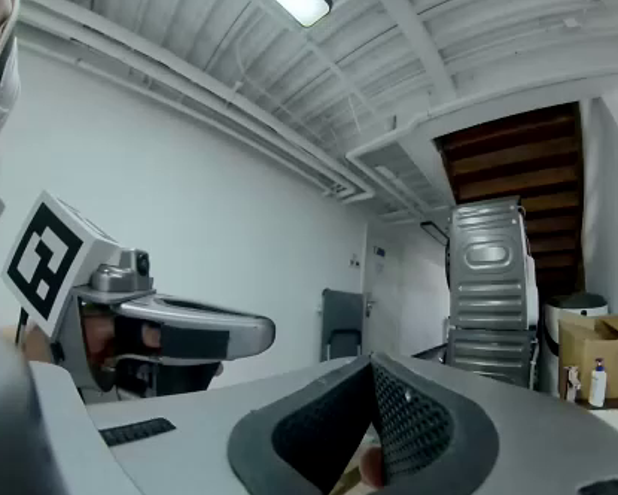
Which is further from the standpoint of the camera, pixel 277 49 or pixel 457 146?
pixel 457 146

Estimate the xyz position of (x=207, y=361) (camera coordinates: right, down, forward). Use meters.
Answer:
(-0.073, 0.077, 0.147)

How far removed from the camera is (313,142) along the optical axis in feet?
7.410

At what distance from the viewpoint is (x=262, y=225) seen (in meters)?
2.058

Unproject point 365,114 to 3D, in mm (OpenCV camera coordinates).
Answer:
(438, -1158, 1727)

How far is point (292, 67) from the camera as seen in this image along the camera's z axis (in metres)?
1.455

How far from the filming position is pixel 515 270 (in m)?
0.909

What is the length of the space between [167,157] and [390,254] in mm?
2985

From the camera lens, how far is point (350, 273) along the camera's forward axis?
267.3 cm

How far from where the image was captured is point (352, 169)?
7.594 ft

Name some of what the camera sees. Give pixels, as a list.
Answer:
- small white bottle (599, 383)

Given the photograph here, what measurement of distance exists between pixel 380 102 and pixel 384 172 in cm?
67.9

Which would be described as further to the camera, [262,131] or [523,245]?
[262,131]

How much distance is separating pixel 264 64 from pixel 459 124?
1541 millimetres

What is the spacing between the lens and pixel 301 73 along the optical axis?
1492 millimetres

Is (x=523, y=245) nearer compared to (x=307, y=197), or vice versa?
(x=523, y=245)

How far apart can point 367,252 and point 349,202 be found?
2.416ft

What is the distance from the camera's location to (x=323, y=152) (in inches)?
77.41
